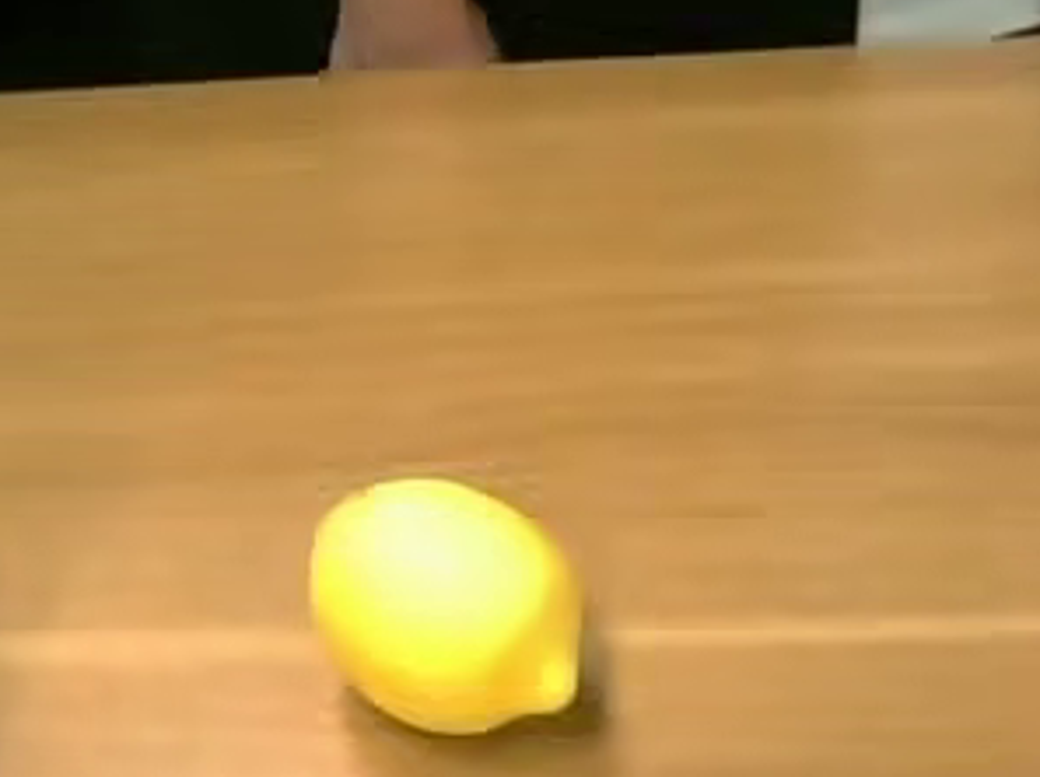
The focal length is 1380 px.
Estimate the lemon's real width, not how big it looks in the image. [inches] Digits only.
2.2
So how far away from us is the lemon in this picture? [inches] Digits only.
10.8
